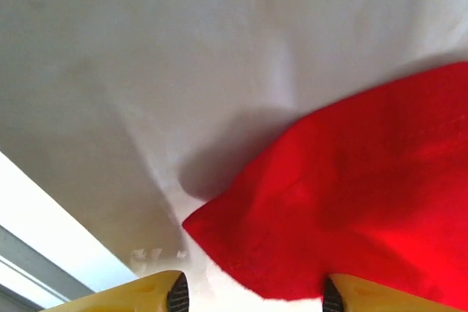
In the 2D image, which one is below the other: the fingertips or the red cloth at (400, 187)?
The fingertips appear below the red cloth at (400, 187) in the 2D image.
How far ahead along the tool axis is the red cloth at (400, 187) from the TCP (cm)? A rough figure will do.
Roughly 1 centimetre ahead of the tips.
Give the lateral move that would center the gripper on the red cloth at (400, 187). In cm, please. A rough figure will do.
4 centimetres to the right, roughly.
